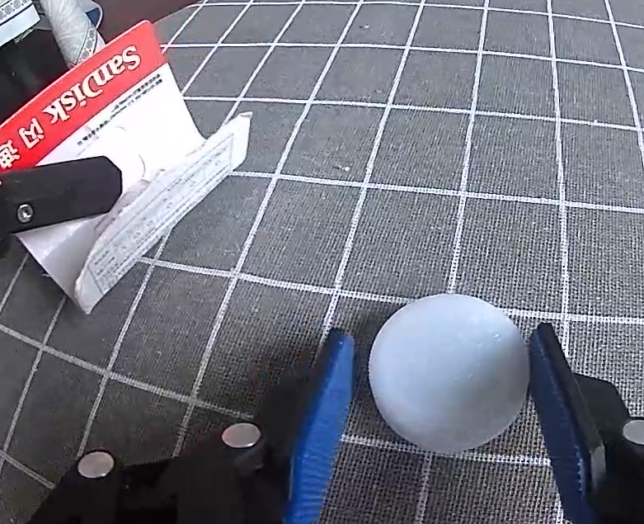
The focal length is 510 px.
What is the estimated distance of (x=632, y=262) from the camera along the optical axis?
128 millimetres

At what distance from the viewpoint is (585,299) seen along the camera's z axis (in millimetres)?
126

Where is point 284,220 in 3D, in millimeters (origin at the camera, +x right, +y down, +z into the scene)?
(-12, -13, 163)

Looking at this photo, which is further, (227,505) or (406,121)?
(406,121)

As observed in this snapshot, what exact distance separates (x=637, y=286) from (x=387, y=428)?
0.081 m

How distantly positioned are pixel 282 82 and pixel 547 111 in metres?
0.110

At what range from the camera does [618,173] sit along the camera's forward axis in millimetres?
147

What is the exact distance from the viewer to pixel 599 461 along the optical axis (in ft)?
0.225

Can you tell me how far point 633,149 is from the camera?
151 millimetres

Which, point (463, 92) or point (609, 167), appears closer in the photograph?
point (609, 167)

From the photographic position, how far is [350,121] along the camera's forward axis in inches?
7.23

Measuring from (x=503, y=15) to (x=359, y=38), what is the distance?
0.071m

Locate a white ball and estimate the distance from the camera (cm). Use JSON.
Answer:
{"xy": [449, 372], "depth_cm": 11.3}

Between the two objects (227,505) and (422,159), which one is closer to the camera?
(227,505)

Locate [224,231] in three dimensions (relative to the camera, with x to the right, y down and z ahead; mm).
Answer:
(-32, -9, 166)

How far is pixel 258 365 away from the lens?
137mm

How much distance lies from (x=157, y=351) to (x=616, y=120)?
17.7 cm

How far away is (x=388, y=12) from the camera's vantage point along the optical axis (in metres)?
0.225
